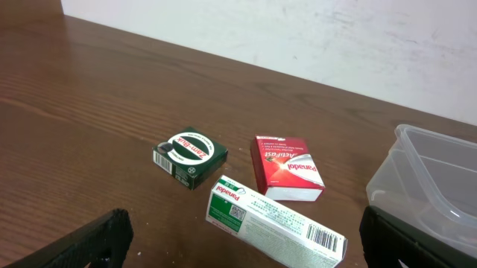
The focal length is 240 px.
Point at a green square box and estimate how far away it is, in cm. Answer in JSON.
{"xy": [189, 155], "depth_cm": 27.9}
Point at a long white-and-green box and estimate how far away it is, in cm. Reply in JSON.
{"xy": [292, 238], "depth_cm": 20.0}
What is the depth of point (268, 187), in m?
0.267
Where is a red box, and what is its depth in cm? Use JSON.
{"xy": [287, 175], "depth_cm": 28.1}
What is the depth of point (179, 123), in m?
0.363
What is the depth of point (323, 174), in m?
0.337
